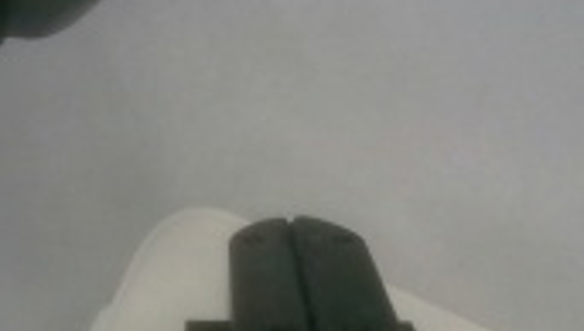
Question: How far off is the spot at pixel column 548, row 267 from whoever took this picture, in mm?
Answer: 146 millimetres

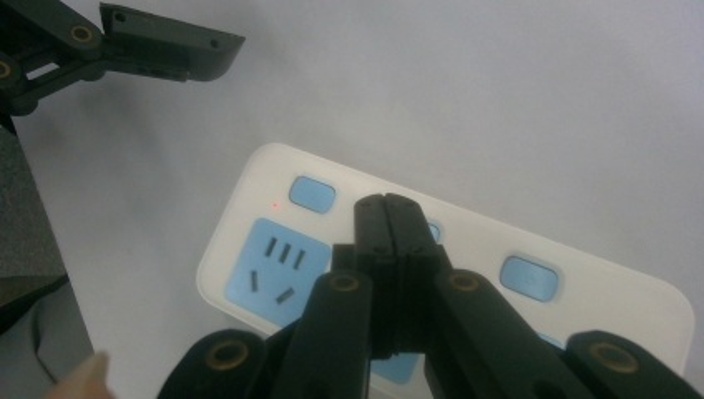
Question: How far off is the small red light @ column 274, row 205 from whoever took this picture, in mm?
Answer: 143 millimetres

